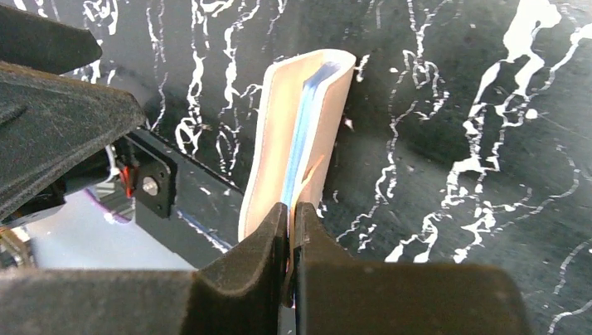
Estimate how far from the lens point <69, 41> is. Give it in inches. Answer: Somewhere near 7.3 inches.
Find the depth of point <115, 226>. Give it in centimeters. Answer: Point <115, 226> sits about 45.1 centimeters away.
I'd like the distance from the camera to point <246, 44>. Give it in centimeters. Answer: It's about 24.6 centimeters away.
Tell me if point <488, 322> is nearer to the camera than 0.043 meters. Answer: Yes.
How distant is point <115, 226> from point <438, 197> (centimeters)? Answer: Looks like 39.5 centimeters.
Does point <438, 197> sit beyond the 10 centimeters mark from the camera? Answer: Yes.
